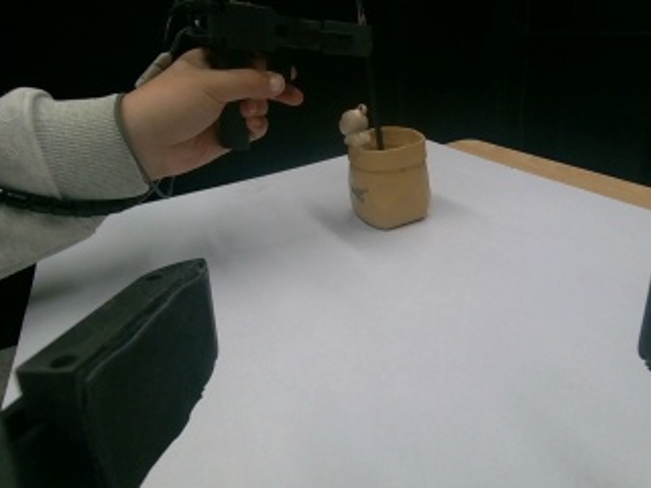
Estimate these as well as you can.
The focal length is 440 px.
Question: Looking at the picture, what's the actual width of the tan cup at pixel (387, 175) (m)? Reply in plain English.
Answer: The width across the tan cup at pixel (387, 175) works out to 0.072 m.

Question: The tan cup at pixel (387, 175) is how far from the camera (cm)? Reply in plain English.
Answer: Looking through the camera, the tan cup at pixel (387, 175) is about 39.0 cm away.

